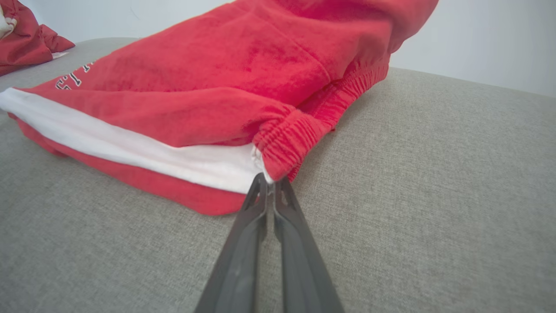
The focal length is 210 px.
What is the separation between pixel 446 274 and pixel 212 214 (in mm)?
128

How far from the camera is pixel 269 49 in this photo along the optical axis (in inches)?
5.00

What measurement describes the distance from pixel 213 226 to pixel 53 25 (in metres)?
1.25

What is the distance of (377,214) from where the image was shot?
0.12m

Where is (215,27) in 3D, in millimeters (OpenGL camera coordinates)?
(-42, 96, -138)

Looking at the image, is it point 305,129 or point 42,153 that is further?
point 42,153

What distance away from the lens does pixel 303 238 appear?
0.07 m

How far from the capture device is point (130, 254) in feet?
0.37

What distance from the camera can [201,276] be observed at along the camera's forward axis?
10.6cm

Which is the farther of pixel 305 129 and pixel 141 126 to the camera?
pixel 141 126

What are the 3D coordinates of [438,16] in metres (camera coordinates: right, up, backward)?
(0.299, 0.295, -0.383)

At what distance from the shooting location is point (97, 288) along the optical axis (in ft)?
0.34

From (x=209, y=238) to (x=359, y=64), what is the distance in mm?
152

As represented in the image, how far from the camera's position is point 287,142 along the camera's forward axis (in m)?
0.10

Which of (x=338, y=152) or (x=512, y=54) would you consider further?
(x=512, y=54)

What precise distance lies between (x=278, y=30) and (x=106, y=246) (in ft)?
0.53

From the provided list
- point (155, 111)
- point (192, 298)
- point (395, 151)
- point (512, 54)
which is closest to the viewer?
point (192, 298)

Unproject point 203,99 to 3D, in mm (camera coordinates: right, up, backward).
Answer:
(-43, 42, -119)

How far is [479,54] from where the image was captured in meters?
0.39

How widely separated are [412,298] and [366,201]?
0.174 feet

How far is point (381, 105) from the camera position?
20.6 cm

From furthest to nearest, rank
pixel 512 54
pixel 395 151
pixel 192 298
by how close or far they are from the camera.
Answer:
pixel 512 54
pixel 395 151
pixel 192 298

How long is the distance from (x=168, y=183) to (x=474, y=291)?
175 millimetres
